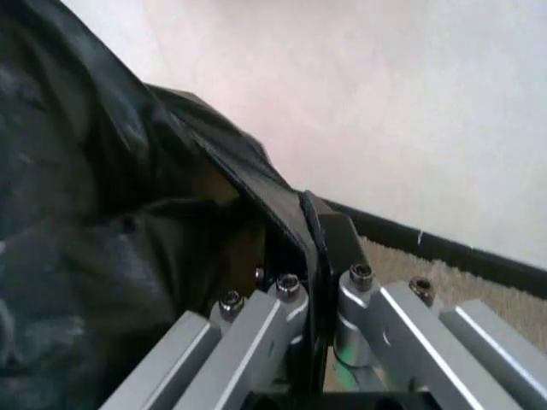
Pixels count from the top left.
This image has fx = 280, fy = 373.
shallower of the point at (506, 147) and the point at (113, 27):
The point at (506, 147)
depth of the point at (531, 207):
33.3 cm
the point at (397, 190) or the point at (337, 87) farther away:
The point at (397, 190)
